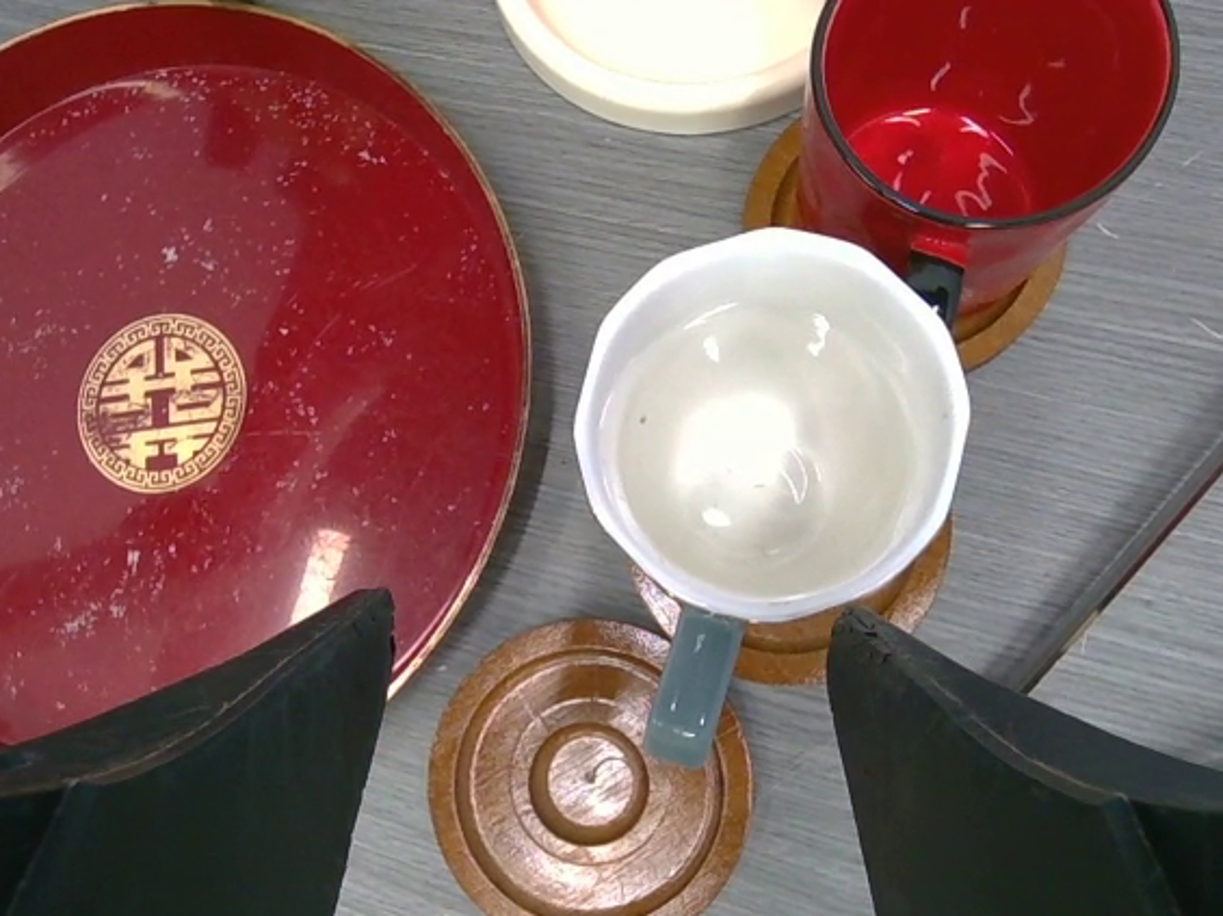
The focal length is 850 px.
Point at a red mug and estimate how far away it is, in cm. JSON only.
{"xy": [985, 109], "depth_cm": 27.2}
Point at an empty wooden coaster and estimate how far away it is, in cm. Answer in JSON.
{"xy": [589, 787], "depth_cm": 28.5}
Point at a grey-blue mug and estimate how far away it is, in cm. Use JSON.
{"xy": [773, 423], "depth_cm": 18.8}
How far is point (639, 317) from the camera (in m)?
0.182
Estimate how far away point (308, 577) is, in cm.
30.8
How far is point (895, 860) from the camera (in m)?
0.111
